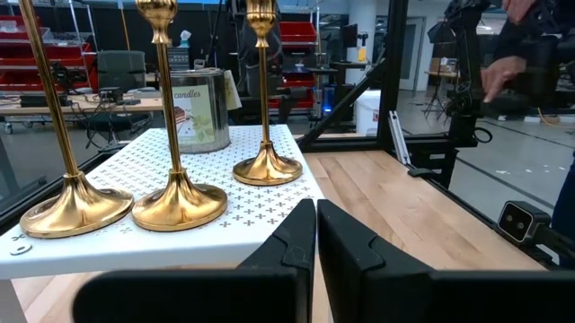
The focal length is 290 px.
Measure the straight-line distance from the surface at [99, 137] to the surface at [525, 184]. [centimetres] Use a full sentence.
The vector from the surface at [99, 137] to the surface at [525, 184] has a length of 374.9 centimetres.
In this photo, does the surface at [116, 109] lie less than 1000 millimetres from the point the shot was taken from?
Nope
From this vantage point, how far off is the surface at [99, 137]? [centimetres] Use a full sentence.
The camera sees the surface at [99, 137] at a depth of 254.9 centimetres.
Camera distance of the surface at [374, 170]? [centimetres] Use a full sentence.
The camera sees the surface at [374, 170] at a depth of 66.1 centimetres.
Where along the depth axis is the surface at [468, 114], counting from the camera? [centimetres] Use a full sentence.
From the viewpoint of this photo, the surface at [468, 114] is 79.9 centimetres away.
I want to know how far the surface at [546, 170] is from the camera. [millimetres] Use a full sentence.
The surface at [546, 170] appears at a camera distance of 2785 millimetres.
